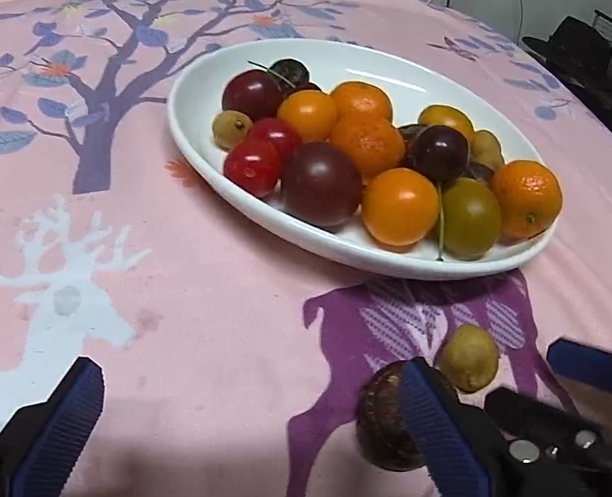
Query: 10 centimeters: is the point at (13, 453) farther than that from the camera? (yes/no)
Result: no
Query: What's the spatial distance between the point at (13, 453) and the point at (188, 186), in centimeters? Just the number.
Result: 18.0
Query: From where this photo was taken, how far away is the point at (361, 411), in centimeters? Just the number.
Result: 15.0
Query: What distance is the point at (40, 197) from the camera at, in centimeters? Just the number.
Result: 20.4
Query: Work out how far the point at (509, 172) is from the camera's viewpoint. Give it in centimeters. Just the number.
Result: 20.9
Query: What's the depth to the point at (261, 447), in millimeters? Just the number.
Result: 144
